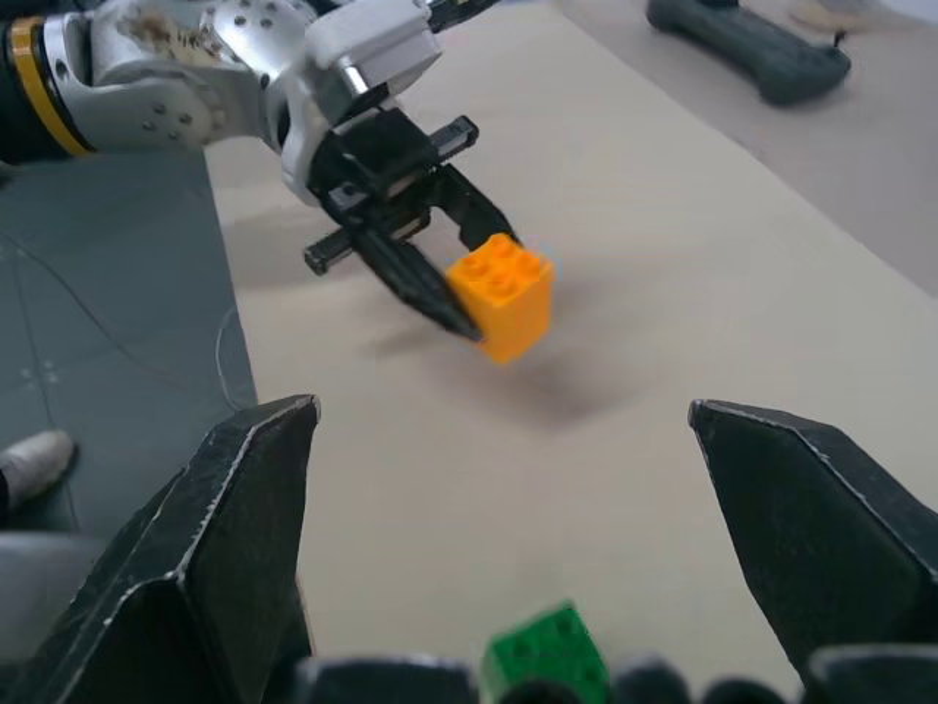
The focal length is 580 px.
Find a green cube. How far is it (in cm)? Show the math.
Position in the image: (545, 651)
Edge pixels: (485, 652), (597, 652)
Size in the image = 597 - 485 = 112 px
Physical size ~ 3.7 cm
Distance from the camera = focal length * physical size / size in the image = 580 * 3.7 / 112 = 19.2 cm
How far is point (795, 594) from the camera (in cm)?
7.5
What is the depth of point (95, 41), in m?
0.276
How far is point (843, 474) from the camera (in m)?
0.068
